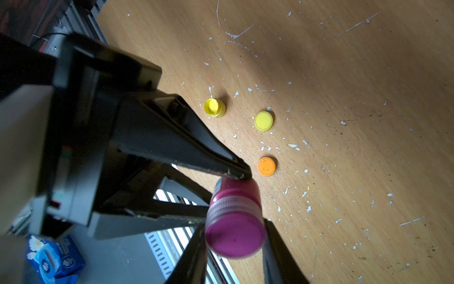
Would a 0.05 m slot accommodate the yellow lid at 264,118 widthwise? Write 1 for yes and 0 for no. 1
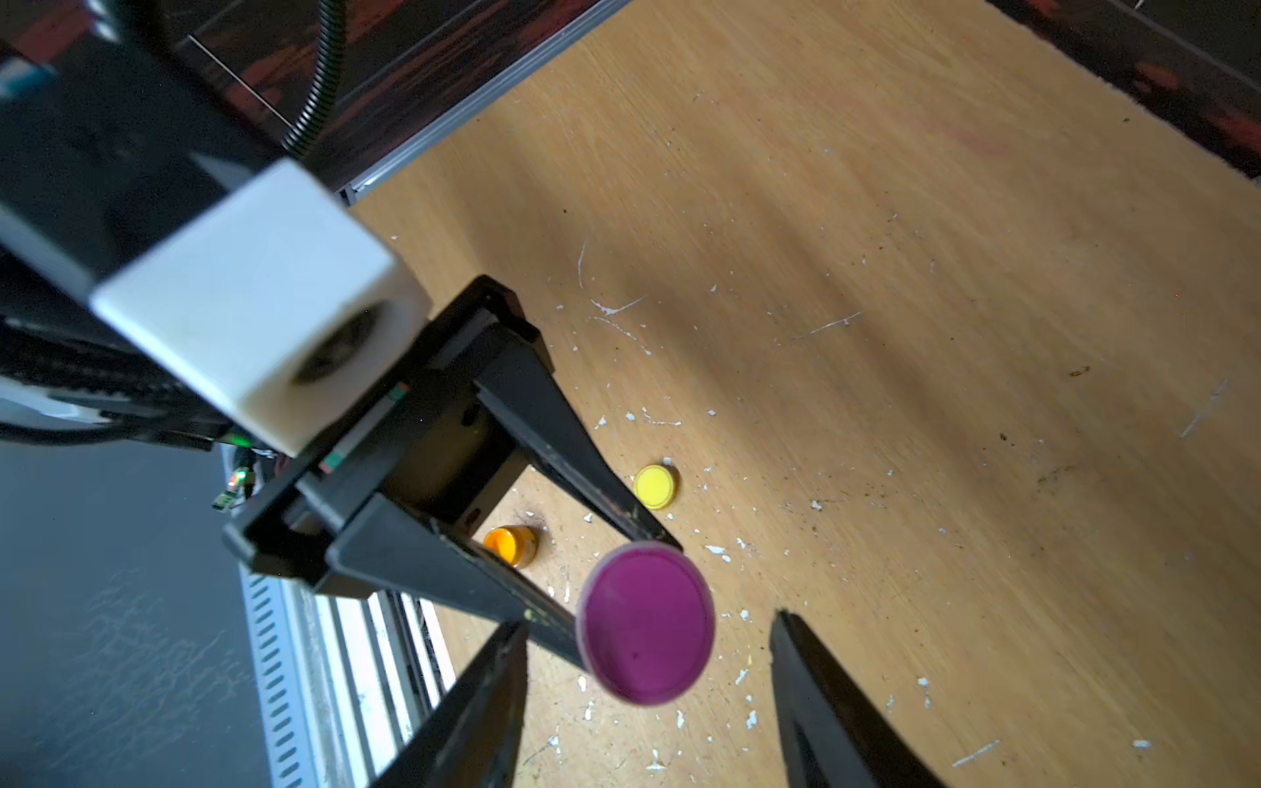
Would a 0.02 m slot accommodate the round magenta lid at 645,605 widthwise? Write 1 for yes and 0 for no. 0
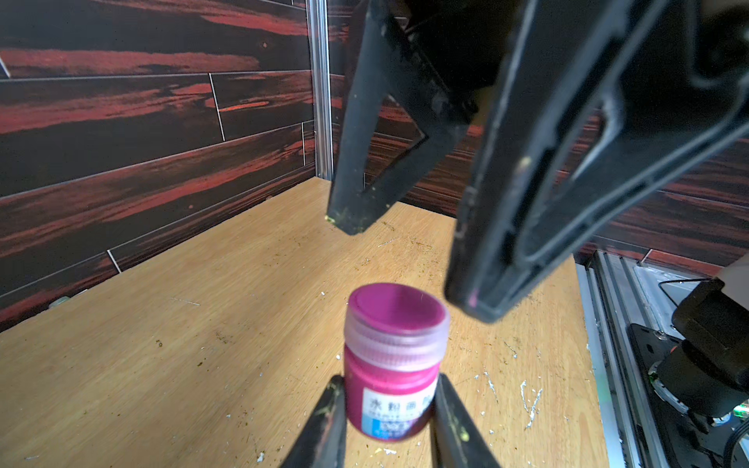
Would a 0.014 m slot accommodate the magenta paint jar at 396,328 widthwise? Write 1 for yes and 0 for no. 0
